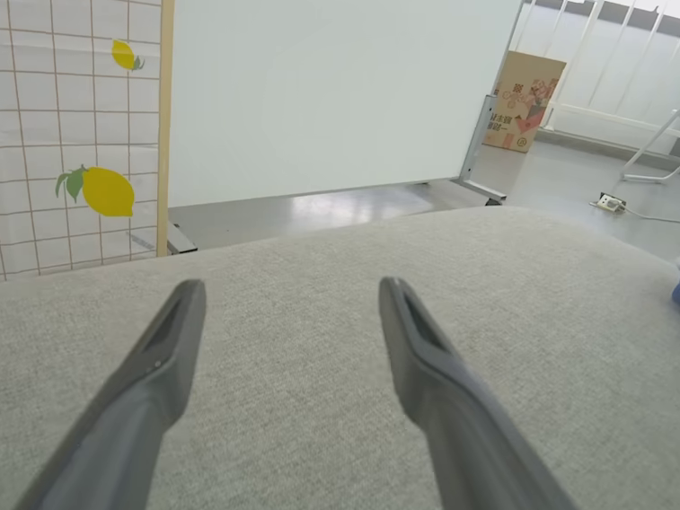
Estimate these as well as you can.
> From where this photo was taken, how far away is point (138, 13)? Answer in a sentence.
Point (138, 13) sits about 57.5cm away.
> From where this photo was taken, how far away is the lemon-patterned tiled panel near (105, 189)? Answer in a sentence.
The lemon-patterned tiled panel near (105, 189) sits about 65.4cm away.
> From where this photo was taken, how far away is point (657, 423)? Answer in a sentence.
Point (657, 423) sits about 21.5cm away.
